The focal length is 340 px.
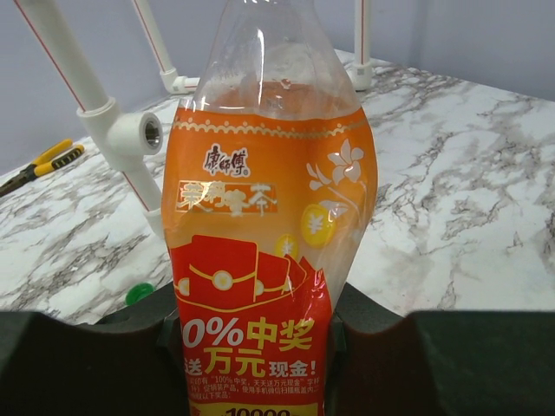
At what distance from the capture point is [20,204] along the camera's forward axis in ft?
1.674

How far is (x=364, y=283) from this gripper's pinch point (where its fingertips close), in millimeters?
211

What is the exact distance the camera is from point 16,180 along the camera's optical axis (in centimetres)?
53.9

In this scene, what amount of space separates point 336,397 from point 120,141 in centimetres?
28.8

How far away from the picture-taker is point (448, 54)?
0.620 m

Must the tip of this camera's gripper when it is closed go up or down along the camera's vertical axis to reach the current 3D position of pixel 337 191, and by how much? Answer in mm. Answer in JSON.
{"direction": "up", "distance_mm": 24}

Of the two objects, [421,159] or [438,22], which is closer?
[421,159]

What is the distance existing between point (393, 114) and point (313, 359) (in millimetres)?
523

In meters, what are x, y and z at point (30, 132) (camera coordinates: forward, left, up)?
(0.584, 0.434, 0.139)

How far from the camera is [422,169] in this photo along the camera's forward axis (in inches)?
17.15

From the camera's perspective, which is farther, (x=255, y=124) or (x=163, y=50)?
(x=163, y=50)

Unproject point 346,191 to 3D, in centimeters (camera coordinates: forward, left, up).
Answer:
(8.3, -1.6, 0.5)

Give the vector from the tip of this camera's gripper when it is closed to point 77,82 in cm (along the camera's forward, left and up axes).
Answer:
(11.7, 15.4, 12.1)

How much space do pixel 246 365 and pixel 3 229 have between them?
553mm

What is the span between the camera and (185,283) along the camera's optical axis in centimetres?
7.4

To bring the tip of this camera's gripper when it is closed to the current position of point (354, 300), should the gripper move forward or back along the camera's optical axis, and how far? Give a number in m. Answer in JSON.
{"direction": "back", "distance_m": 0.061}

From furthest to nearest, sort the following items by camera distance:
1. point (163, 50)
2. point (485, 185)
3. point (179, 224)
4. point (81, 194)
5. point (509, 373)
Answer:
point (163, 50) > point (81, 194) > point (485, 185) > point (179, 224) > point (509, 373)

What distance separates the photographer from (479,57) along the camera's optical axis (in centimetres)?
58.3

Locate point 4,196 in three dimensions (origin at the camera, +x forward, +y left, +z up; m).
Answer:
(0.532, 0.436, 0.025)

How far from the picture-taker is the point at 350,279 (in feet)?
1.110

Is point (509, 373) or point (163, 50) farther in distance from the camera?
point (163, 50)

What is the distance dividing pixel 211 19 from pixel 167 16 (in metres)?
0.098

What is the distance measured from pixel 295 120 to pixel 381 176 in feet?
1.243

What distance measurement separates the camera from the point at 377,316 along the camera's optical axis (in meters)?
0.076

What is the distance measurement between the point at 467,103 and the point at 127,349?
60.2 centimetres

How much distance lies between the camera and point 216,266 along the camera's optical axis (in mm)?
72

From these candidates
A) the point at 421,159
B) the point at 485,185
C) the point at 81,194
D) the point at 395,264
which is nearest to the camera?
the point at 395,264
